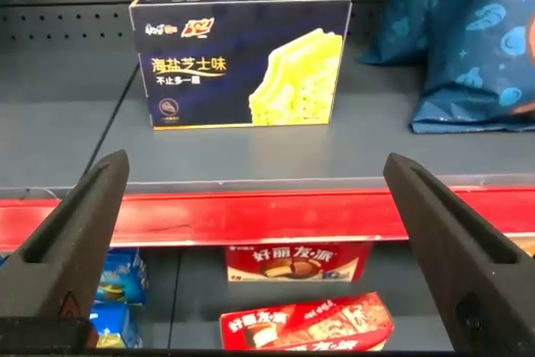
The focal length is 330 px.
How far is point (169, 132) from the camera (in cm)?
32.1
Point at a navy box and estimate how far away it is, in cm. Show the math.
Pixel: (242, 57)
Edges: (139, 63), (341, 56)
Size in the image = sqrt((341 - 139)^2 + (63 - 56)^2) = 202 px
Actual size: about 17.8 cm
Distance from the camera = focal length * actual size / size in the image = 330 * 17.8 / 202 = 29.1 cm
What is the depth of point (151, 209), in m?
0.256
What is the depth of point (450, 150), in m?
0.285
